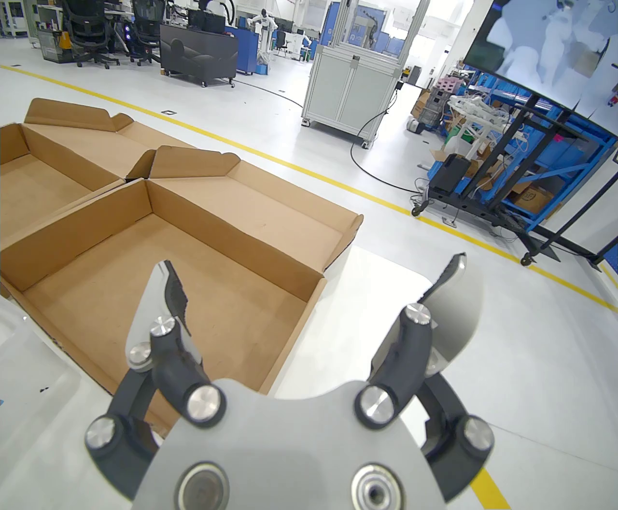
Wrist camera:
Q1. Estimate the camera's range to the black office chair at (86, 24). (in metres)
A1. 2.605 m

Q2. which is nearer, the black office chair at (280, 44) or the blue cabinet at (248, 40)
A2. the blue cabinet

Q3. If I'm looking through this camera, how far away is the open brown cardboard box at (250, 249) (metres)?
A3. 0.353 m

